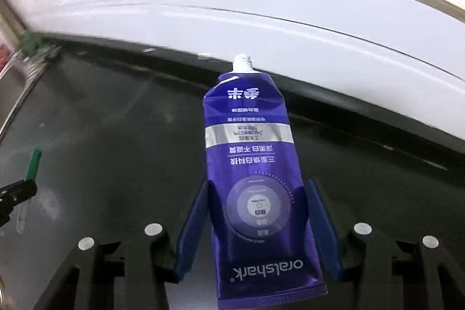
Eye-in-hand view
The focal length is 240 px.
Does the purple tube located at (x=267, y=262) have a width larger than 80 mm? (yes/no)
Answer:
no
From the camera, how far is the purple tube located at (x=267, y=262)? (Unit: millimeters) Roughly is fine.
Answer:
approx. 97 mm
